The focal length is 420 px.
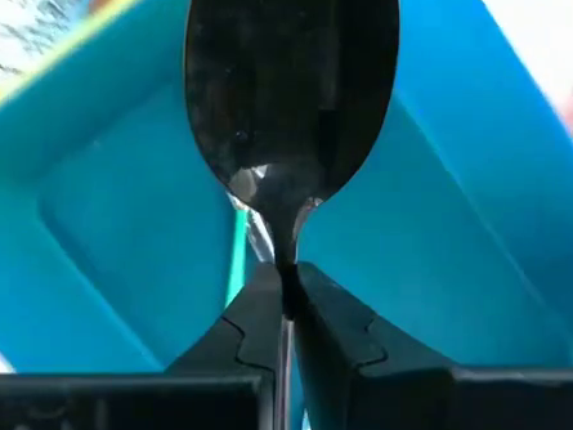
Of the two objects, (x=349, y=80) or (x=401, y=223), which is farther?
(x=401, y=223)

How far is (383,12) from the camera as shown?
8.9 centimetres

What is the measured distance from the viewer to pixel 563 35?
0.207 meters

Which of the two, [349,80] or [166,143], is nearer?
[349,80]

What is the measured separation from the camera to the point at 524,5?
0.668 feet

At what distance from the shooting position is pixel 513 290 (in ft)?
0.711

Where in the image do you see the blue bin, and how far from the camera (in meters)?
[488,231], 0.211 meters

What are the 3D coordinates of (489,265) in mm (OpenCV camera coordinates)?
(100, 25, 214)

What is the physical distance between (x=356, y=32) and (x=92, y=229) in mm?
146

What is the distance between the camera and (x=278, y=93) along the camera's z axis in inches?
3.52

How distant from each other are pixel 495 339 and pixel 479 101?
12.3 centimetres

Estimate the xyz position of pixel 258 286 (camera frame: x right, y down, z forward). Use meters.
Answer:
(-0.006, 0.016, 0.091)

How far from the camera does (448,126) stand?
7.23 inches

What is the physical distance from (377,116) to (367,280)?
0.124 metres

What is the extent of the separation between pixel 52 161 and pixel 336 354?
15.3 cm

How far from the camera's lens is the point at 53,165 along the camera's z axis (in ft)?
0.565

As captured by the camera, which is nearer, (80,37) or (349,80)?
(349,80)

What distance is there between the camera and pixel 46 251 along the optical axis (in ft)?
0.578

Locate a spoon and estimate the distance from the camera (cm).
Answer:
[292,81], 8.9 cm
